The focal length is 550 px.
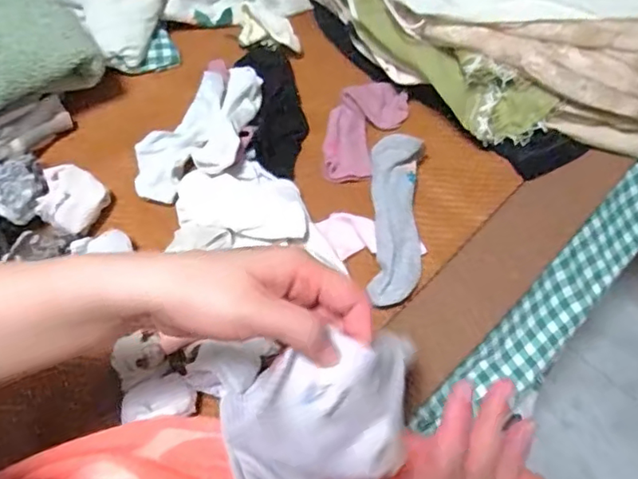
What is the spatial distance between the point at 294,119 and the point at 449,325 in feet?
1.04

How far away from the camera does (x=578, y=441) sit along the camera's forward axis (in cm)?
96.5

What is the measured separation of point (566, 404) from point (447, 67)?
2.255ft

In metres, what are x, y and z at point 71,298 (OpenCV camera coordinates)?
(-0.138, 0.033, 0.305)

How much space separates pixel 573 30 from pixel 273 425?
524 mm

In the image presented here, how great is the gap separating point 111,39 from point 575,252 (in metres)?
0.62

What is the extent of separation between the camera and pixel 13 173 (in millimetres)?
612

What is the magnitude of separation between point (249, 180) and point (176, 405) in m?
0.26

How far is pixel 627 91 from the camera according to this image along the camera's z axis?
57.7 centimetres

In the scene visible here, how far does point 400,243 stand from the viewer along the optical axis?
1.867 feet

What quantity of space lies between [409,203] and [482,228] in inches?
3.25

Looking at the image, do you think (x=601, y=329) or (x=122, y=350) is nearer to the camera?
(x=122, y=350)

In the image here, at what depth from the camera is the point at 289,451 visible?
303mm

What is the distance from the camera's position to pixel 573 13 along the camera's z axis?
0.59 m

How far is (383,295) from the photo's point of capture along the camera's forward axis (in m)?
0.55

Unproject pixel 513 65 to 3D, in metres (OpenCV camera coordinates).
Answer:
(0.210, -0.189, 0.595)

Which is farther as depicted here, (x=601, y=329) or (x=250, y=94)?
(x=601, y=329)

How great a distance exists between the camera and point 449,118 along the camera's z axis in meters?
0.67

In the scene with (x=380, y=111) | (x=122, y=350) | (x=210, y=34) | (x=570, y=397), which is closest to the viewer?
(x=122, y=350)

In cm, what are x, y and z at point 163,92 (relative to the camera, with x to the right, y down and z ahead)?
(-21.0, -19.9, 74.3)

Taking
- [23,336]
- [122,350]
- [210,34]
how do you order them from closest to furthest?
[23,336], [122,350], [210,34]

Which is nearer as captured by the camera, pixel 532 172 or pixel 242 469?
pixel 242 469

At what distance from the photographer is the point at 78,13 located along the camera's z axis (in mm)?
728
